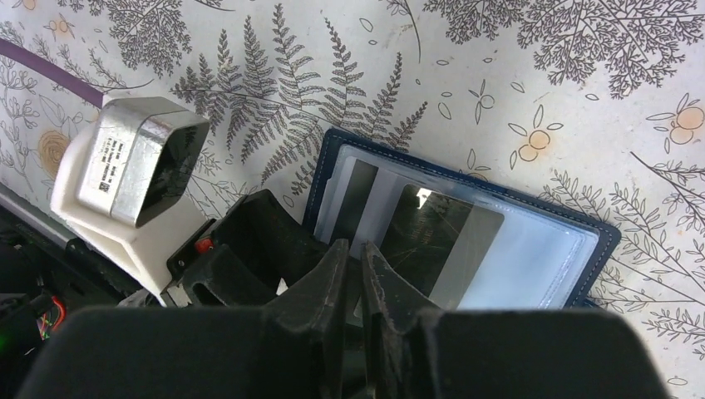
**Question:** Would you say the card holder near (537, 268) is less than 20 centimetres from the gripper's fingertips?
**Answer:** yes

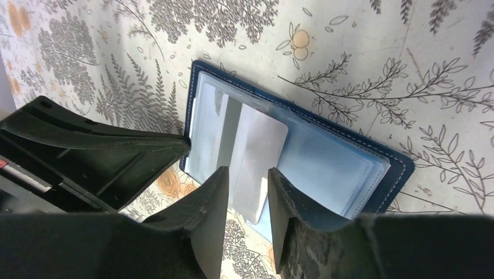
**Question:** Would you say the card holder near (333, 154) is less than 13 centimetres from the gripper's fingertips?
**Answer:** yes

